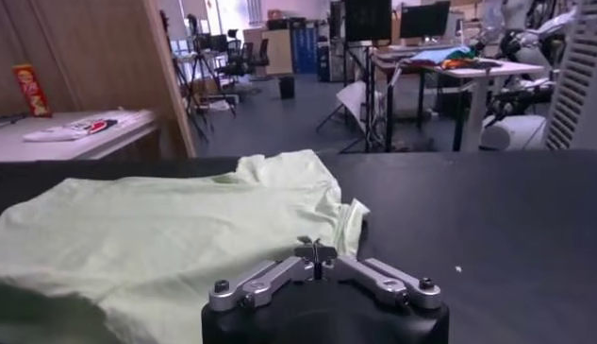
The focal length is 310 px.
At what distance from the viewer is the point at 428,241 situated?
0.359m

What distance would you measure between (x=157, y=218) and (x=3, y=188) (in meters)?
0.439

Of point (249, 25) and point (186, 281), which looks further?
point (249, 25)

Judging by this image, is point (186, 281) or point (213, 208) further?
point (213, 208)

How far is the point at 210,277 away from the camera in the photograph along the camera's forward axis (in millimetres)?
318

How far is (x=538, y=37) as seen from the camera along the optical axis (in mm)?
2018

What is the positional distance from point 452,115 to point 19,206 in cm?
379.7

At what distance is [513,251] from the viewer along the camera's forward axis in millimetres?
330

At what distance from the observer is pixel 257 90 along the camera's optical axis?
19.723ft

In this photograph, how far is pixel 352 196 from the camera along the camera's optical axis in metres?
0.470

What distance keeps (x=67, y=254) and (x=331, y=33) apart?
3.043 metres

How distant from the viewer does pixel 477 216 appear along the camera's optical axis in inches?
15.50

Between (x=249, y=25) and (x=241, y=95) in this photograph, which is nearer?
(x=241, y=95)

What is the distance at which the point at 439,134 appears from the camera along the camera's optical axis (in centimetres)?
297.8

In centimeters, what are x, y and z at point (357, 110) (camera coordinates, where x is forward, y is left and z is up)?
(317.3, -60.5, 62.8)

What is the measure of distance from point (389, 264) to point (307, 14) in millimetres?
7586

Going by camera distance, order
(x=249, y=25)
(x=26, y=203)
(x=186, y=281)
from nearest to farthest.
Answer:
(x=186, y=281) < (x=26, y=203) < (x=249, y=25)

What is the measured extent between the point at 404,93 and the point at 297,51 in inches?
164.74

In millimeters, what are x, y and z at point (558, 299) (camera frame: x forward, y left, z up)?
(272, -232, -113)

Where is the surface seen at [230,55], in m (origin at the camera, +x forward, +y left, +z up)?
(6.380, 1.394, 2.385)

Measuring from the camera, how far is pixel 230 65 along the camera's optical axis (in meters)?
6.171

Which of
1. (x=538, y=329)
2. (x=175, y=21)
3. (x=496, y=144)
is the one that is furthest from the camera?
(x=175, y=21)

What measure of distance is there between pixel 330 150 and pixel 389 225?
247.6 centimetres
